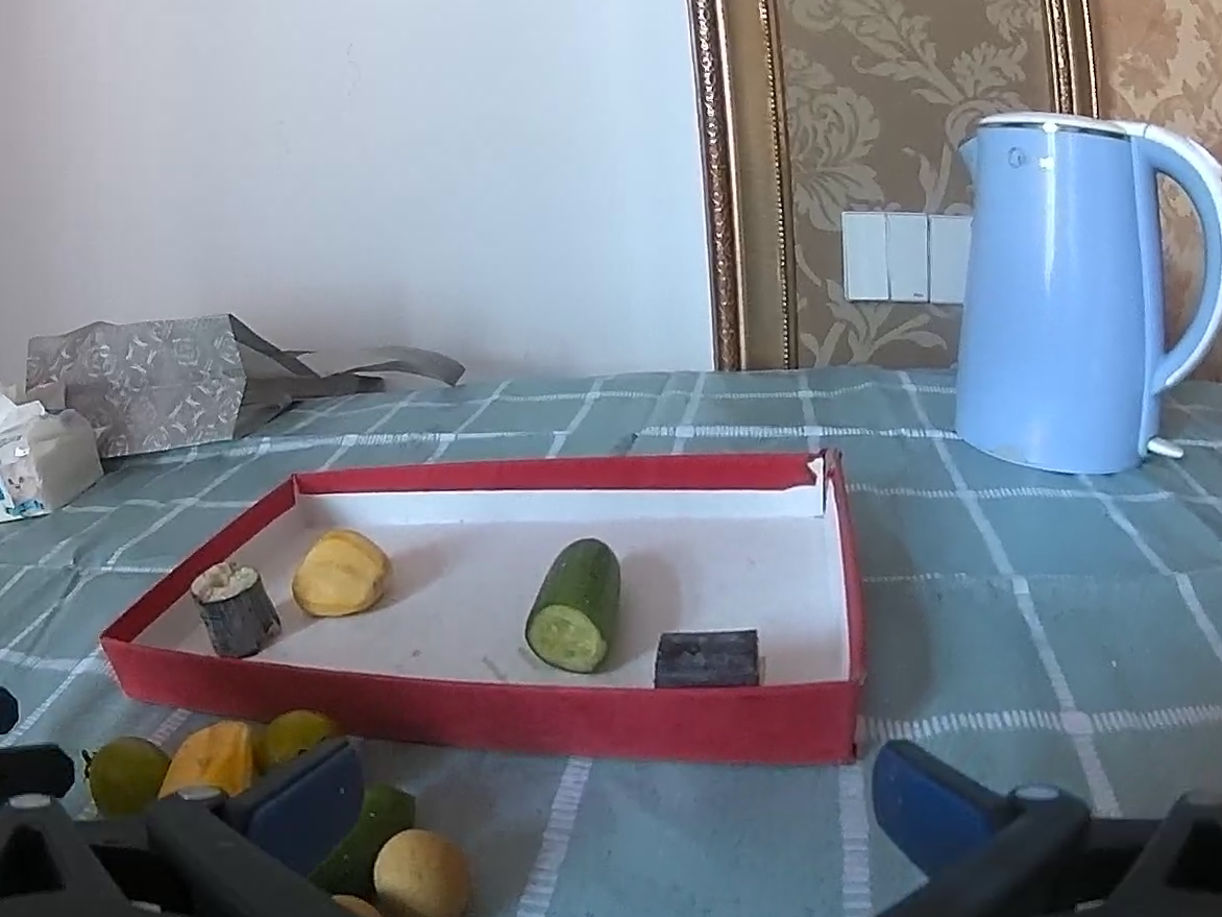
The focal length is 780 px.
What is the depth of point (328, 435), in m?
0.63
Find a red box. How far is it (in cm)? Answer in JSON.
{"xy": [732, 539], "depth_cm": 38.2}
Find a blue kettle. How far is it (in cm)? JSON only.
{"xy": [1061, 375], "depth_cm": 42.7}
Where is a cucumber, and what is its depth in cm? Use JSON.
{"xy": [576, 609], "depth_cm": 28.7}
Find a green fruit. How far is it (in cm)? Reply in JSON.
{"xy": [123, 774], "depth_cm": 21.9}
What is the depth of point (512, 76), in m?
0.74
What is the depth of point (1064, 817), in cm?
7.7
